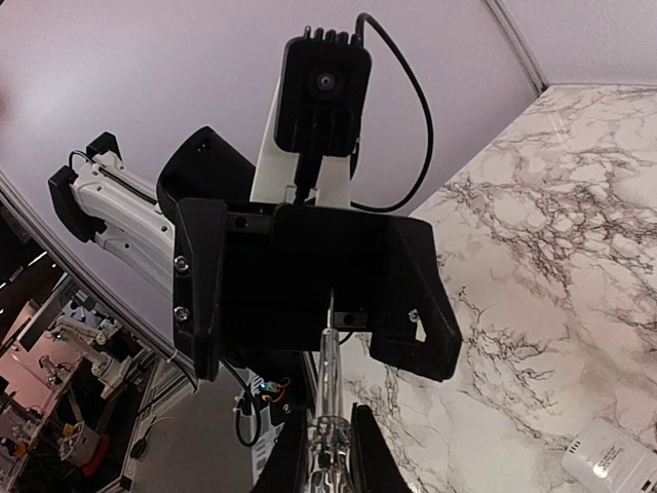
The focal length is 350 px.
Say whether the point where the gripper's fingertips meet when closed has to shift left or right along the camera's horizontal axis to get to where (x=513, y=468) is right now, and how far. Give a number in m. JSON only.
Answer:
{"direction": "right", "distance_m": 0.148}

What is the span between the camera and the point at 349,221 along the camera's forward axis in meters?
0.157

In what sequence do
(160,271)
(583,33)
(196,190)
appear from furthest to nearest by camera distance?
(583,33), (160,271), (196,190)

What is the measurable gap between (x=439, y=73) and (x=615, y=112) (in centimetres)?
35.3

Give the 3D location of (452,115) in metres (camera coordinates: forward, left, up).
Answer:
(0.663, -0.270, 0.265)

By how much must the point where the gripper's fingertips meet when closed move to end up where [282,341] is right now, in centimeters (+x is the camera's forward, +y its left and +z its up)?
(6.9, 2.0, 0.5)

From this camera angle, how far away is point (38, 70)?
1.577ft

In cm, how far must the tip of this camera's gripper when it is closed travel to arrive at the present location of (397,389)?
29.8

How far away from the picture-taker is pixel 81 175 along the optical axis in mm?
306

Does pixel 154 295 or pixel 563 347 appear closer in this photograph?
pixel 563 347

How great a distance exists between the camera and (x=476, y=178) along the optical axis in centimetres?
55.8

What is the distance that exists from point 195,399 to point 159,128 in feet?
1.763

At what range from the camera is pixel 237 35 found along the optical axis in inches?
21.56

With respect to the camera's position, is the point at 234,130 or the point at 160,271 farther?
the point at 234,130

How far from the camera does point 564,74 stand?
569mm

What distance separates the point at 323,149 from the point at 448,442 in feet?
0.889

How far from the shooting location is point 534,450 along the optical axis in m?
0.209

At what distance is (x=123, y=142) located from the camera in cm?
56.9

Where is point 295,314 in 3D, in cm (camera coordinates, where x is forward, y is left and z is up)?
(16.3, 1.2, -3.3)

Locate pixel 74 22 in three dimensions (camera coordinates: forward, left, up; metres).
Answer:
(0.468, 0.471, 0.424)

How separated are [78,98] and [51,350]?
3.568 meters

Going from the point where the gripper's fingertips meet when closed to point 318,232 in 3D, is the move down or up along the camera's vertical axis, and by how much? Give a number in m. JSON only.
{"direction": "up", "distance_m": 0.056}

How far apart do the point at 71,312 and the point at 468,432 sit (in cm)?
122.1

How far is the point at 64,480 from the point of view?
1890mm

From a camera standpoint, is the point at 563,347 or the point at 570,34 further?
the point at 570,34

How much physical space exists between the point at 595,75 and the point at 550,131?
19.9 cm

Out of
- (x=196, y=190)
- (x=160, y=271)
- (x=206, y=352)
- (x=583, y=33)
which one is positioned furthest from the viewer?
(x=583, y=33)
